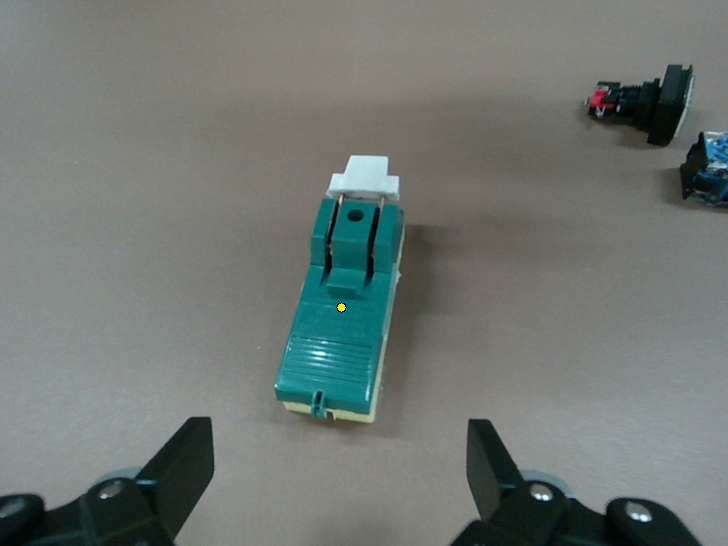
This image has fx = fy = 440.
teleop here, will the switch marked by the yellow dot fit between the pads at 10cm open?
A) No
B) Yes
B) Yes
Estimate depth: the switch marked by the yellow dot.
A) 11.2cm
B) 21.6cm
B) 21.6cm
